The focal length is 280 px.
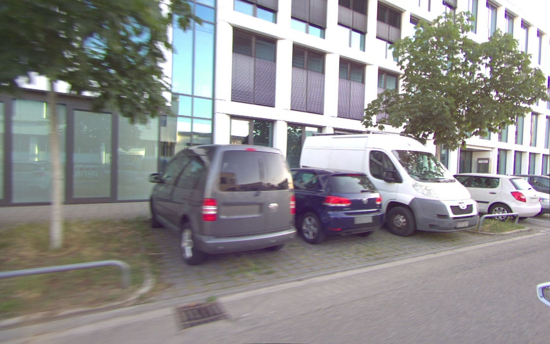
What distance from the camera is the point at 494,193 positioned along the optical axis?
9.24 m

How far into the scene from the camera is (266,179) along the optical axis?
423cm

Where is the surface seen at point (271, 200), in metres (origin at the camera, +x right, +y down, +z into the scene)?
(-0.08, 0.39, 4.32)

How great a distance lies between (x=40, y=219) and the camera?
6.40 meters

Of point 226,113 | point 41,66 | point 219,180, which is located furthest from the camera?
point 226,113

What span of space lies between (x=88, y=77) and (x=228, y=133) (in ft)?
25.8

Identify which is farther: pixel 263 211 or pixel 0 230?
pixel 0 230

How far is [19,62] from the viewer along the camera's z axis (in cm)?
321

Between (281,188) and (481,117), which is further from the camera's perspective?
(481,117)

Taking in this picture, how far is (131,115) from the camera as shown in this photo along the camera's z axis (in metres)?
4.74

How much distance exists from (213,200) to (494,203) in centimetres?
968

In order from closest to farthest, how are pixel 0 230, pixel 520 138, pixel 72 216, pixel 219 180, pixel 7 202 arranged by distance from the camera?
pixel 219 180, pixel 0 230, pixel 72 216, pixel 7 202, pixel 520 138

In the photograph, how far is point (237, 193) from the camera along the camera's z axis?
13.3ft

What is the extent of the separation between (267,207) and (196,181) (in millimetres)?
1121

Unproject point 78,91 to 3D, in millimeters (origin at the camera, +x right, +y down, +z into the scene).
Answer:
(-2900, -1160, 4117)

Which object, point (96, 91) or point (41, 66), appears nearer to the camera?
point (41, 66)

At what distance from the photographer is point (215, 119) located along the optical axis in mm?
10881

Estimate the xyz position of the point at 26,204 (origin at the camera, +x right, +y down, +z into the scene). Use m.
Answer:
(-7.43, 0.86, 8.38)

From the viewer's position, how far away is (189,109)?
1064 cm

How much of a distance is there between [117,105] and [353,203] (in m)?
4.44

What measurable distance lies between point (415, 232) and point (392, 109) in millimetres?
3958

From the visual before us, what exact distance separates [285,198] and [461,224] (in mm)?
4475

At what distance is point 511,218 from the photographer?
26.8 ft
